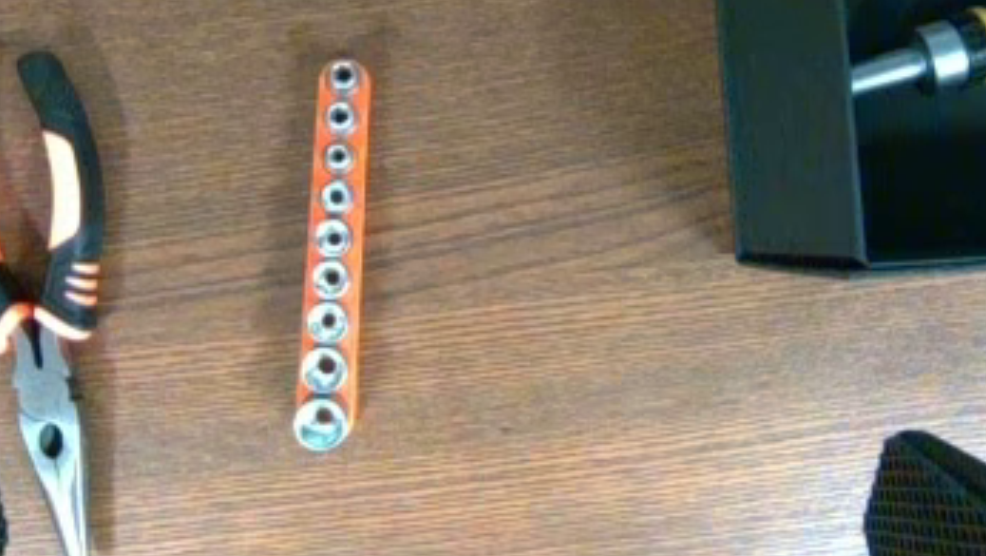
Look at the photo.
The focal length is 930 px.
Query: What left-right shift would put the TCP in line with the socket rail? Roughly is fine. Tell me briefly.
Result: Maybe 32 millimetres to the left.
Query: fingertips to the socket rail, forward component along the tool axis only? Roughly is fine. Tell me briefly.
Result: 171 millimetres.
